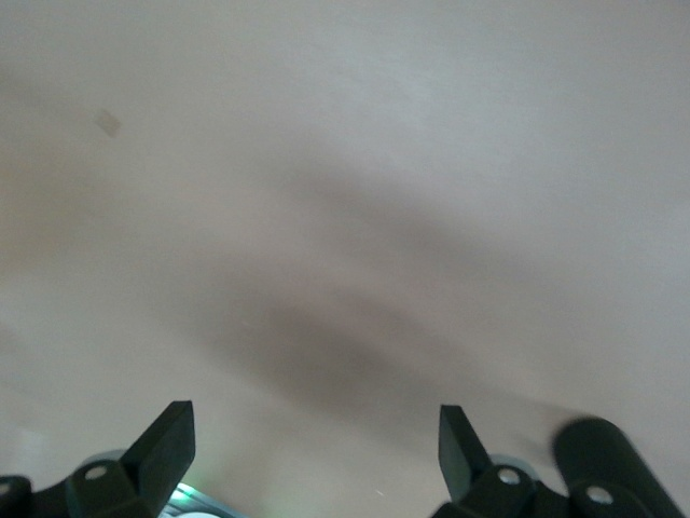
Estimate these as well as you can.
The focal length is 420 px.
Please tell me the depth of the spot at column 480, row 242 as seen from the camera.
49.3 cm.
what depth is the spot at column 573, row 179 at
46.0 cm.
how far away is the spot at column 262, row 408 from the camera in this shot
60.1 cm.
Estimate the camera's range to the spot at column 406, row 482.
60.4 cm.
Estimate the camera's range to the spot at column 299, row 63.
46.4 cm.
